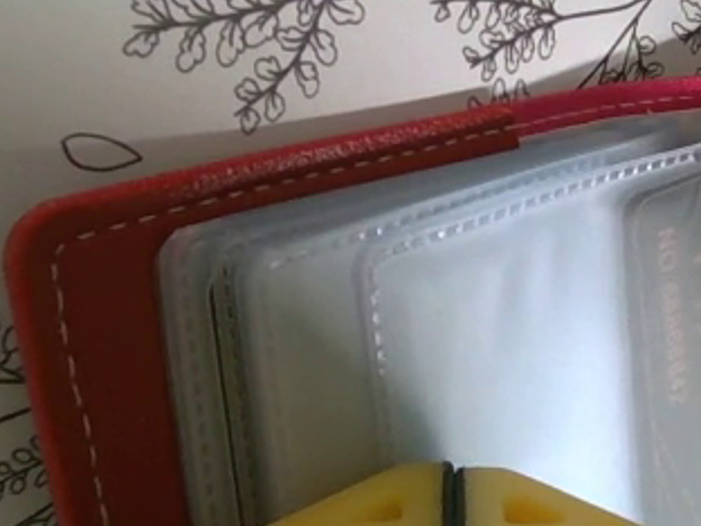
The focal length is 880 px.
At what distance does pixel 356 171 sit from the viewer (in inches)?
3.56

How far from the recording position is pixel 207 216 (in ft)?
0.271

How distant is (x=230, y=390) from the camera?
0.279ft

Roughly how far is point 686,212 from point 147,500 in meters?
0.068

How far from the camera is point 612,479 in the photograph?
0.110 m

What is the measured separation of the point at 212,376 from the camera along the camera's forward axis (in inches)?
3.29

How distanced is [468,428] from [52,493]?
0.042 m

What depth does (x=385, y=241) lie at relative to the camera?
0.283ft

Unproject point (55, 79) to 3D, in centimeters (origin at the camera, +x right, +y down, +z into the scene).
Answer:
(-2.6, -1.6, 7.8)

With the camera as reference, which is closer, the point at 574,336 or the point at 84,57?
the point at 84,57

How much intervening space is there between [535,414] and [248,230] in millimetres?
42

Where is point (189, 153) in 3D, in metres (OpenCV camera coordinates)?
(-0.015, -0.011, 0.086)

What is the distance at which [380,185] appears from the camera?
90 mm

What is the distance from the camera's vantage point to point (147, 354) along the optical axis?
8.2 centimetres

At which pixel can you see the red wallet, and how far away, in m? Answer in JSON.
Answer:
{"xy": [79, 324], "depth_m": 0.079}

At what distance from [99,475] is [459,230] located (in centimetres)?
4.1

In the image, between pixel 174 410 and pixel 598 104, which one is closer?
pixel 174 410
